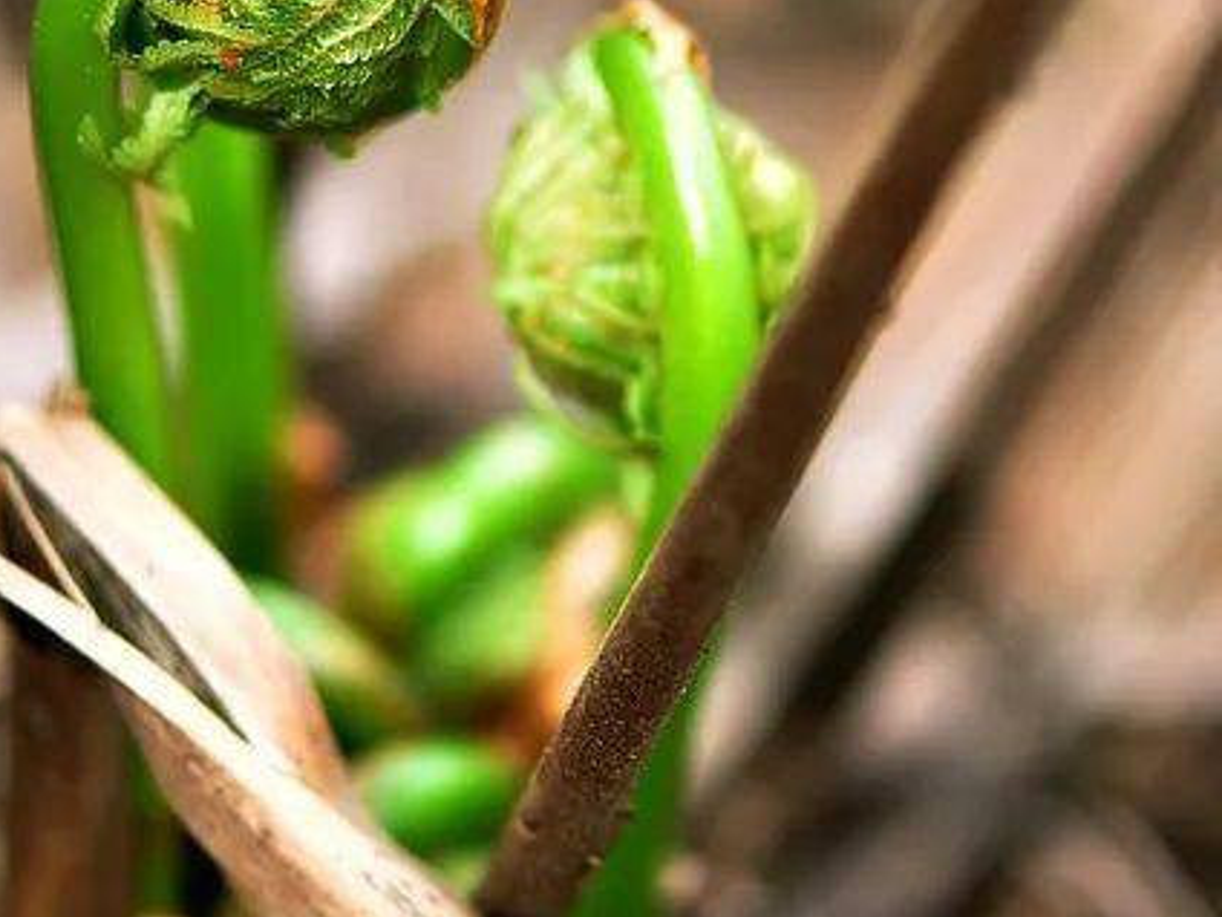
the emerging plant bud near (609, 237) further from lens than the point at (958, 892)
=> no
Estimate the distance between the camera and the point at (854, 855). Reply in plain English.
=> Estimated at 0.395 m.
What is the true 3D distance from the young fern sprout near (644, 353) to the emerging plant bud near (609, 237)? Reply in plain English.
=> Best guess: 0.009 m.
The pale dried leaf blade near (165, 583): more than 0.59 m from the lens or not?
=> no
